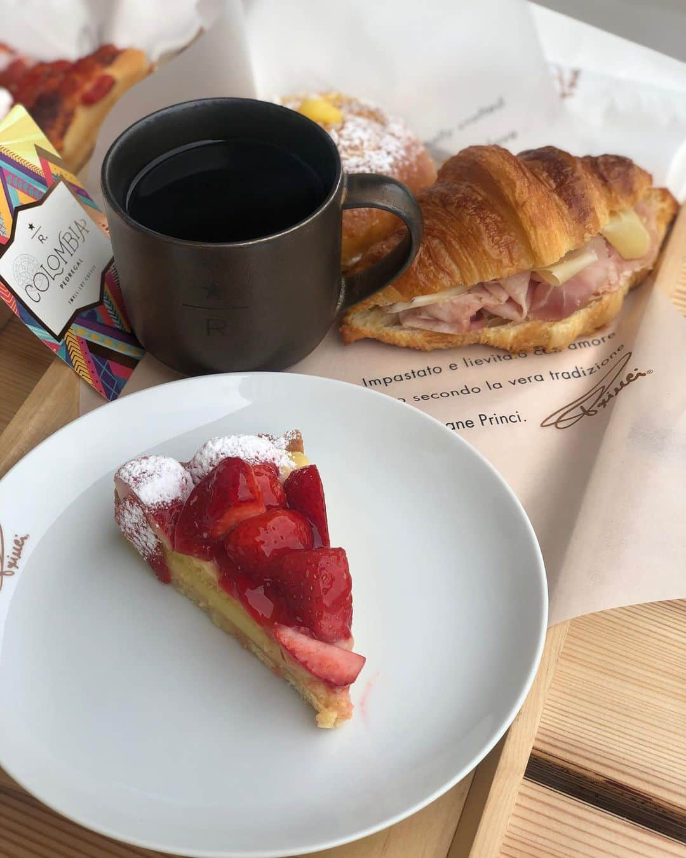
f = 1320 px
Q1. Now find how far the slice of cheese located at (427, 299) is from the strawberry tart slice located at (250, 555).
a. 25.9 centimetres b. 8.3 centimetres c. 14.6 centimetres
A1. c

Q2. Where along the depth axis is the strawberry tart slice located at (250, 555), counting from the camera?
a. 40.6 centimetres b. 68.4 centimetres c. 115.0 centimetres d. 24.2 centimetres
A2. a

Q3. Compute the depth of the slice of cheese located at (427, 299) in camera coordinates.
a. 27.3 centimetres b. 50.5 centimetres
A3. b

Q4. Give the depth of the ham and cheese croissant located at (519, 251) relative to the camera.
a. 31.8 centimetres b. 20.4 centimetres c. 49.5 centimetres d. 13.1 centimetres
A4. c

